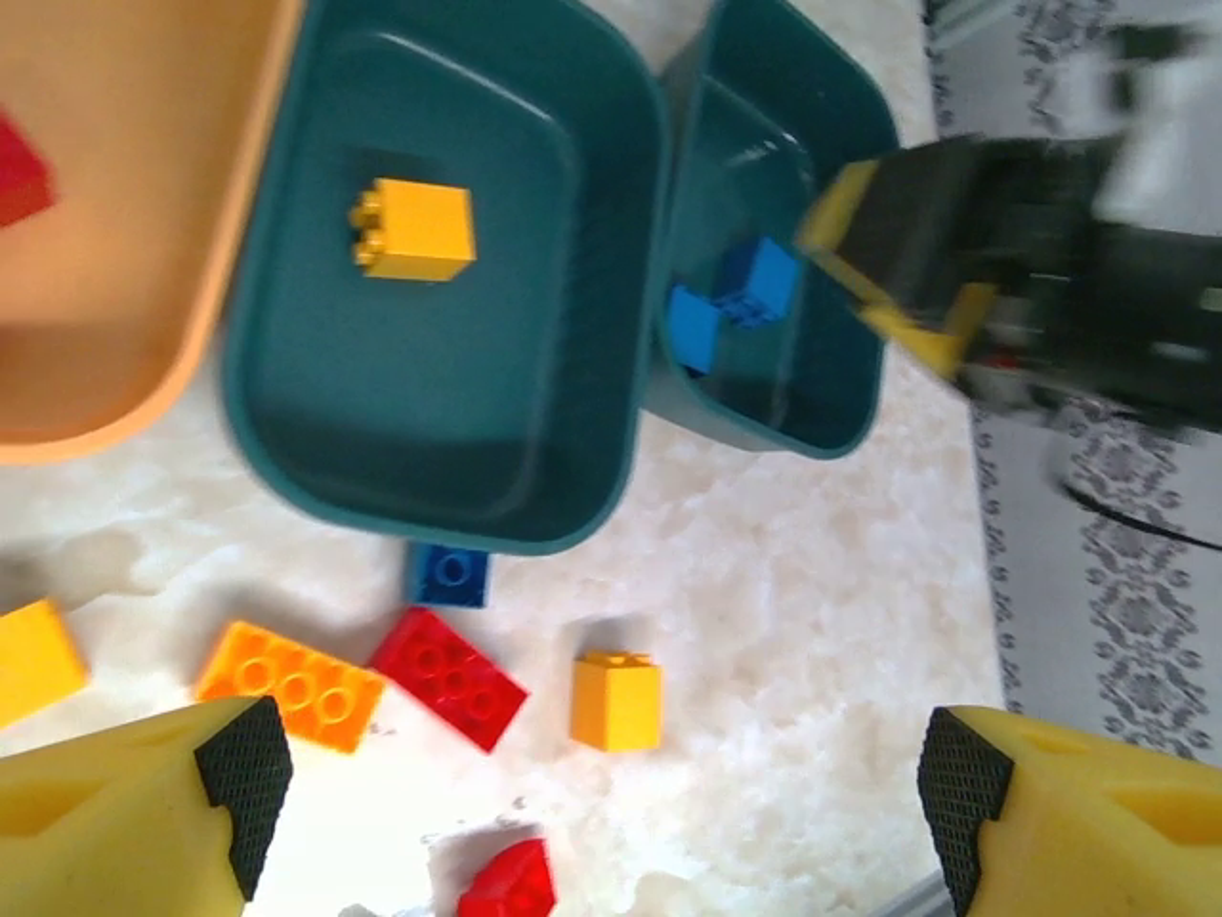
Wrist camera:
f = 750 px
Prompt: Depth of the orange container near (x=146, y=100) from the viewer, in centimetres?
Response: 28.7 cm

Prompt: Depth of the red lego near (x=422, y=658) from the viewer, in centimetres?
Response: 31.4 cm

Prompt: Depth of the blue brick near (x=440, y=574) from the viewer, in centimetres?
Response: 31.9 cm

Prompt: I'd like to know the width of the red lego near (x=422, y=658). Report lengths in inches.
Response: 1.2 in

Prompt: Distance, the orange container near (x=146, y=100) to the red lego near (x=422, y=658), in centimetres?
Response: 24.5 cm

